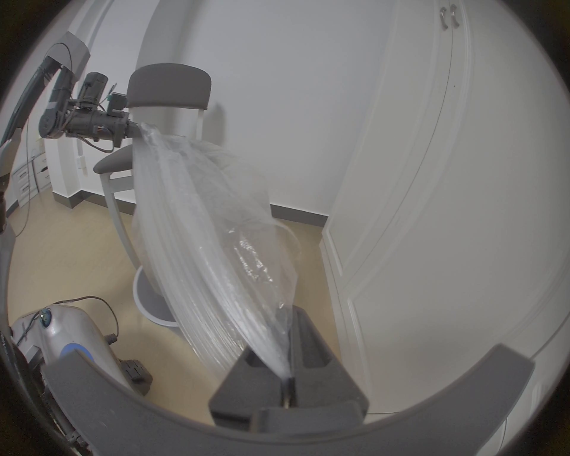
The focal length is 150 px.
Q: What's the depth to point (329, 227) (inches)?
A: Approximately 29.9 in
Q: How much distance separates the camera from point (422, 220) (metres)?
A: Approximately 0.250 m
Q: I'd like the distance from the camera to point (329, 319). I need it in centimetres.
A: Approximately 53.6 cm
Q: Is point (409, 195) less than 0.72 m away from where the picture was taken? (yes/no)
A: Yes
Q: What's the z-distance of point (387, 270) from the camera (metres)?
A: Approximately 0.328 m
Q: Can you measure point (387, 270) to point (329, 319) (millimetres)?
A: Approximately 334 mm
